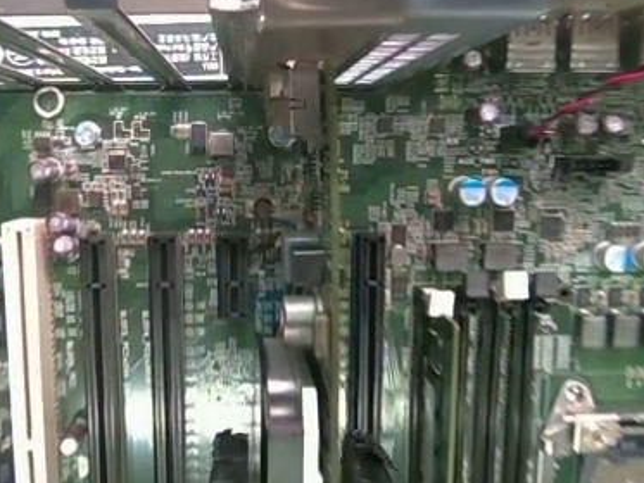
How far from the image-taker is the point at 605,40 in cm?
19.5

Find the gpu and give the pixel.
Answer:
(292, 399)

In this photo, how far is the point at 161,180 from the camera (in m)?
0.202

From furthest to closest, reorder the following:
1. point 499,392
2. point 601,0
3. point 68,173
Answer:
point 499,392 → point 68,173 → point 601,0

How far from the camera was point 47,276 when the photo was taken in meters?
0.198

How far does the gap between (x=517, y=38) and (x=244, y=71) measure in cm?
7.7

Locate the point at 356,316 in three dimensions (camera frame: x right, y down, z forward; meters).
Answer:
(0.010, 0.023, 0.210)

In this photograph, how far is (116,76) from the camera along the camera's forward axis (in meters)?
0.180

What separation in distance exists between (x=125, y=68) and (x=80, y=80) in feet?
0.097

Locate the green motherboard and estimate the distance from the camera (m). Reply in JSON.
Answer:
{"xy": [176, 168], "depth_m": 0.202}

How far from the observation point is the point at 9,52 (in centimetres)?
13.2

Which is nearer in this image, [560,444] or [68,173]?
[68,173]

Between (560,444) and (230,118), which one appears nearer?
(230,118)

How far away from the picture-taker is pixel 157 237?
0.201 metres

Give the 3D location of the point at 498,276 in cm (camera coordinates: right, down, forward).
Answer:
(5.2, 1.1, 20.9)

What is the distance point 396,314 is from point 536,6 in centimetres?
12.8

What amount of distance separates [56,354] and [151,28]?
0.417 ft

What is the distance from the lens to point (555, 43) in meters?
0.194

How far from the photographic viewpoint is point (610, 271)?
0.720ft
